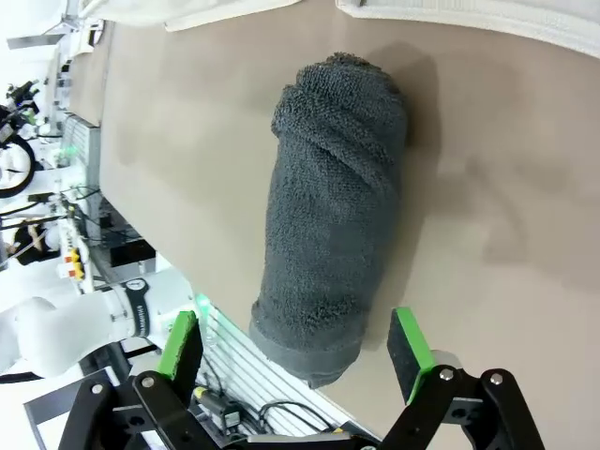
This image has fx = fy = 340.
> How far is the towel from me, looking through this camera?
Roughly 175 mm.
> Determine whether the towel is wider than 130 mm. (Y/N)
N.
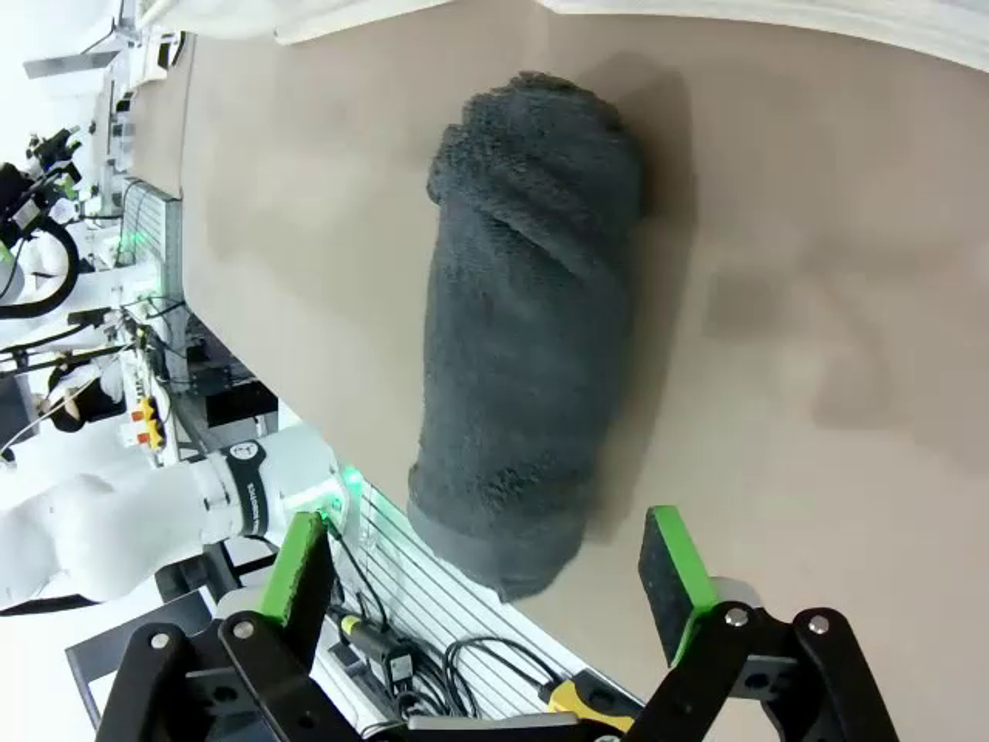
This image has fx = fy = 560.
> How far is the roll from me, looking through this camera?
Roughly 188 mm.
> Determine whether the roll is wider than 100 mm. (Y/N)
N.
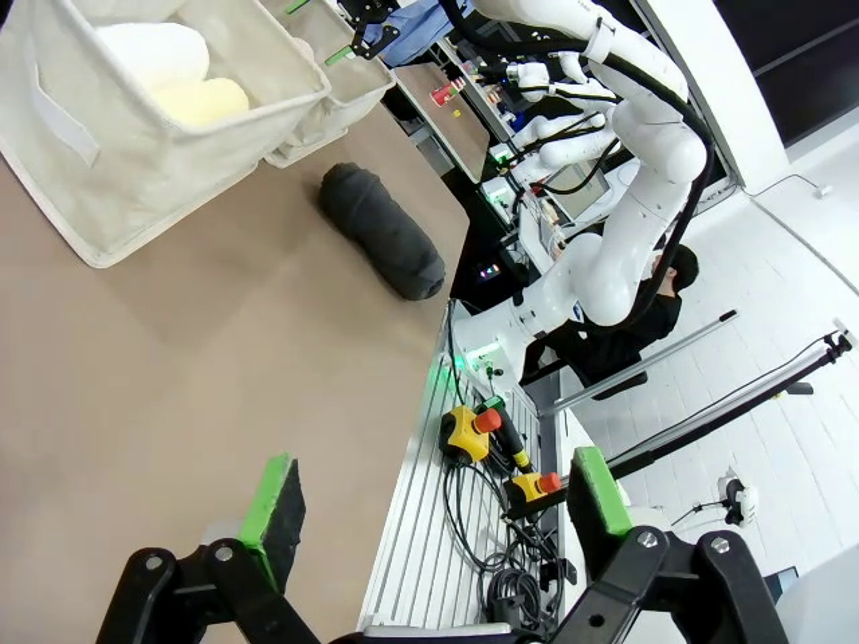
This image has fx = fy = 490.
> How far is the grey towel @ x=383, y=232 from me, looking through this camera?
Roughly 602 mm.
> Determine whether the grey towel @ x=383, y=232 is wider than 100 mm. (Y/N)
N.
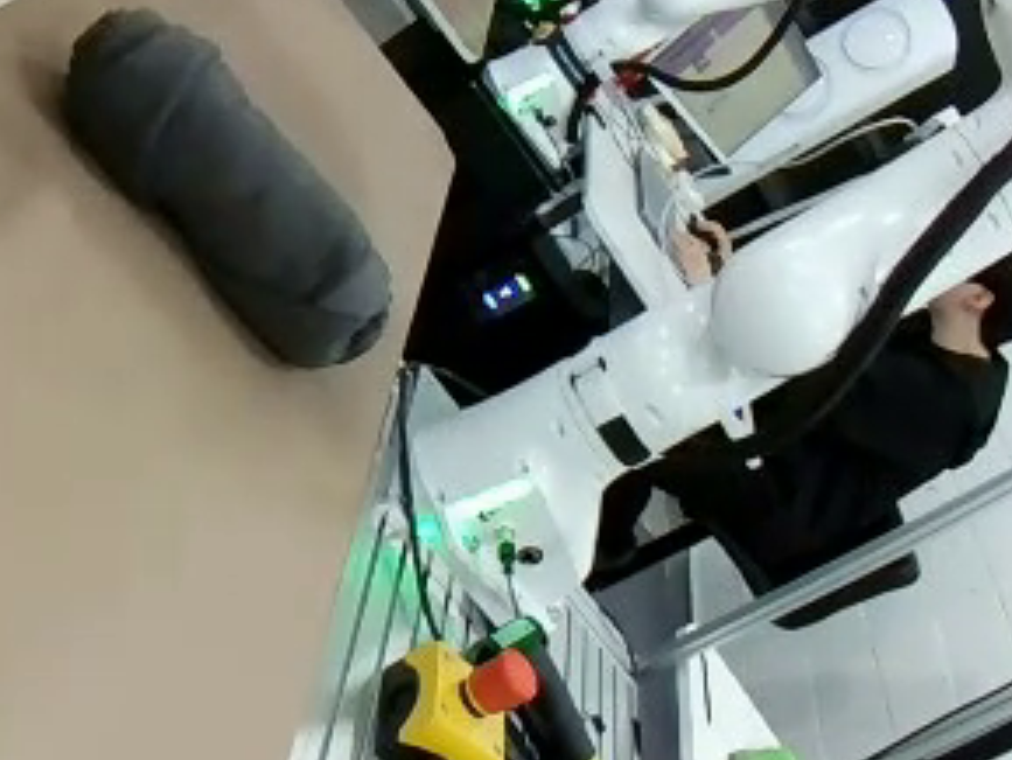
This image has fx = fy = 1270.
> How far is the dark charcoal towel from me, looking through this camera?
Roughly 602 mm.
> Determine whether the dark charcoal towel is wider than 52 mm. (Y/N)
Y.
